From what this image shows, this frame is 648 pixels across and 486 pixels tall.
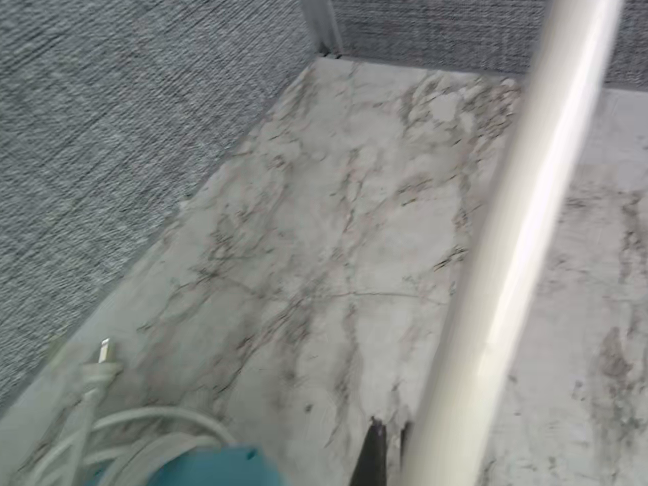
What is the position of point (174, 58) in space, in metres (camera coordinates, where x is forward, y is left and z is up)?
(0.455, 0.174, 0.209)

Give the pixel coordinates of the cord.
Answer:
(521, 231)

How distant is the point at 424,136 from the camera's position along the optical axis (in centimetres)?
40.3

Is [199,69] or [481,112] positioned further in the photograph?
[199,69]

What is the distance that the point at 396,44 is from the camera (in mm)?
558

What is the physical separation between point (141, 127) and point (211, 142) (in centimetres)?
8.8

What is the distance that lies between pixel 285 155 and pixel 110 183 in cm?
19.6

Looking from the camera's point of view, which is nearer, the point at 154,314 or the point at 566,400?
the point at 566,400

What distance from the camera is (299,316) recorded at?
326mm

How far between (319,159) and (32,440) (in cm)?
36.9

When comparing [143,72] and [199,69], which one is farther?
[199,69]

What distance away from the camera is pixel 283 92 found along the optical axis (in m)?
0.54

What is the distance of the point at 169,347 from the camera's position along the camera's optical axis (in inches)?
13.92

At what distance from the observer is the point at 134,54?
1.391ft

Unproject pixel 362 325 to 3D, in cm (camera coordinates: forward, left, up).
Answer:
(30.1, -3.7, -6.9)

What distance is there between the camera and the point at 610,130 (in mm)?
323

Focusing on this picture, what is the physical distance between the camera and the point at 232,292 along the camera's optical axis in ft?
1.20

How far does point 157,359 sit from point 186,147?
26.1cm
